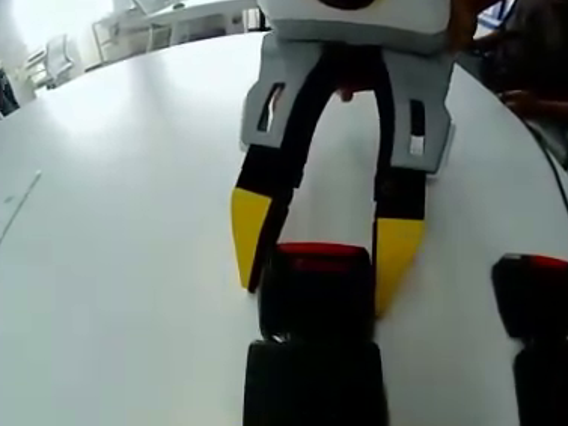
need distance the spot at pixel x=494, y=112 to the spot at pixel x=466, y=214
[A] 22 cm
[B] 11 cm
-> A
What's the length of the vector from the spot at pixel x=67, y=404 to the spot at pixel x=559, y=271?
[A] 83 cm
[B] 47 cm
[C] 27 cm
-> C
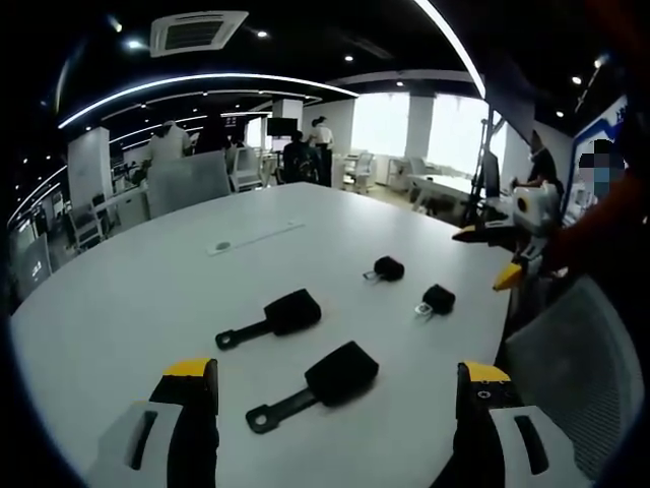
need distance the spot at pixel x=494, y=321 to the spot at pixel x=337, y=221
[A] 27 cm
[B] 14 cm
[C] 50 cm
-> C
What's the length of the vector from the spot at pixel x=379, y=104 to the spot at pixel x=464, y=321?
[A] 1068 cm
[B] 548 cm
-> B
